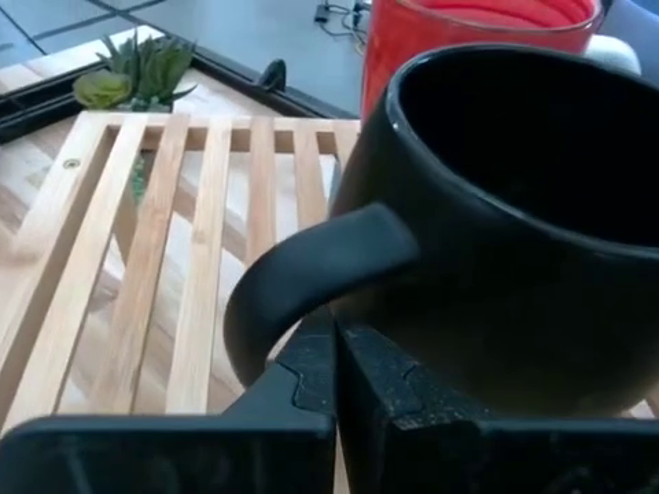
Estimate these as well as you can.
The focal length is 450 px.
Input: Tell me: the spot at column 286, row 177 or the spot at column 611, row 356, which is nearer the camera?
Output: the spot at column 611, row 356
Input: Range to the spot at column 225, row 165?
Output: about 10.8 inches
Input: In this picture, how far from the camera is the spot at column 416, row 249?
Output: about 4.0 inches
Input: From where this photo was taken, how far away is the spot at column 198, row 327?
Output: about 7.5 inches
